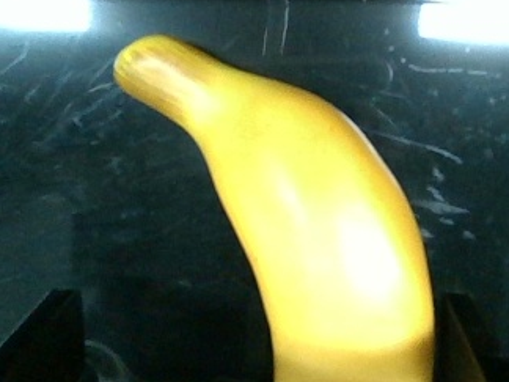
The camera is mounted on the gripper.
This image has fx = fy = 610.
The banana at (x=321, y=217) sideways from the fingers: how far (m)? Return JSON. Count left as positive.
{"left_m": -0.015}
